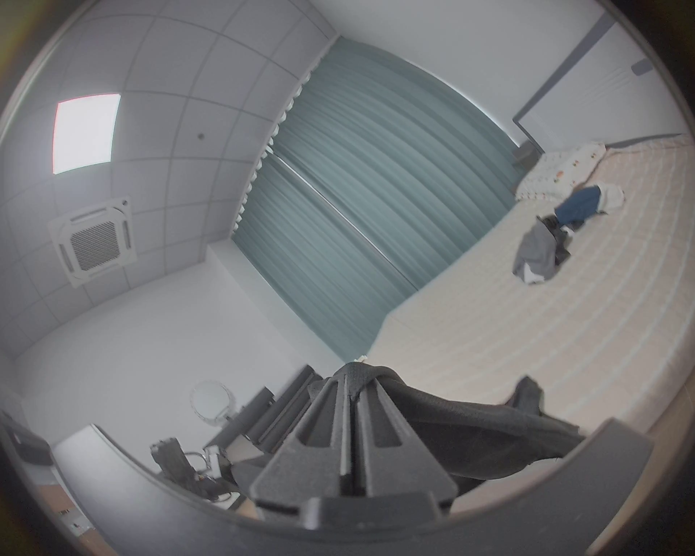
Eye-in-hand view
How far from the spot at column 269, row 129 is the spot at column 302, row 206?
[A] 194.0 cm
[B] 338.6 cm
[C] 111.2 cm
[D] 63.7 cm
[C]
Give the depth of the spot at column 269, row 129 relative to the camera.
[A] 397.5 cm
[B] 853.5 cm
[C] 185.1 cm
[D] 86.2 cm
[C]
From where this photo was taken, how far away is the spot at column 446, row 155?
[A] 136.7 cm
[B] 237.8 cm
[A]
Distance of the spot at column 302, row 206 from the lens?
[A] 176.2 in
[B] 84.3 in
[B]
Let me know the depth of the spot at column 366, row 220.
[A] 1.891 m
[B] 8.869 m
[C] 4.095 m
[A]
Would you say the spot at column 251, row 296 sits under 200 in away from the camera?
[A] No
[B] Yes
[B]
